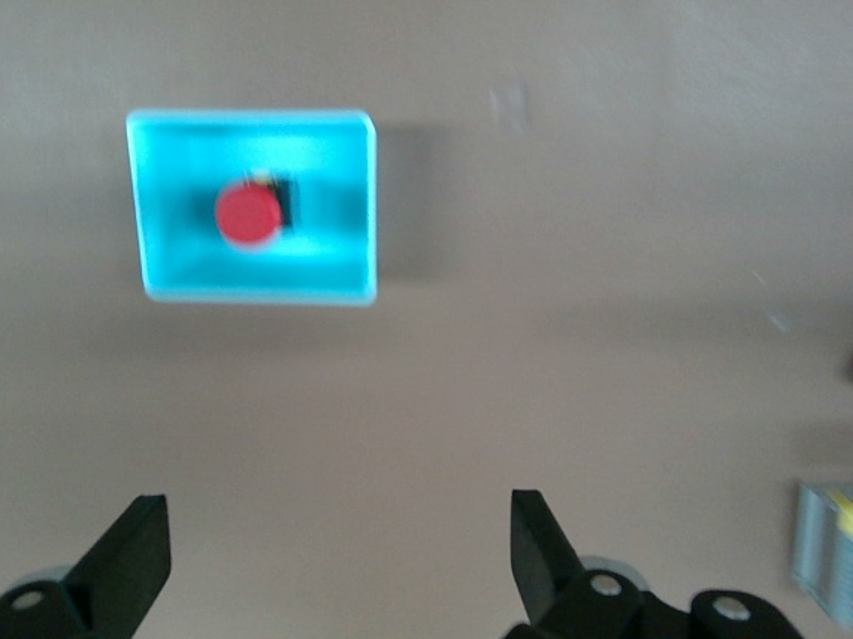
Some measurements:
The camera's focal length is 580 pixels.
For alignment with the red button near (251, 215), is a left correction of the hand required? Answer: Yes
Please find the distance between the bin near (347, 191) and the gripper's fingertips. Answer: 274 mm
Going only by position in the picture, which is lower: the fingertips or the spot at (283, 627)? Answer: The spot at (283, 627)
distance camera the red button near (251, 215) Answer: 335 mm
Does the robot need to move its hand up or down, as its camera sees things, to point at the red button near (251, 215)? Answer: Up
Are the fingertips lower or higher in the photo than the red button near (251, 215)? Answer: Lower
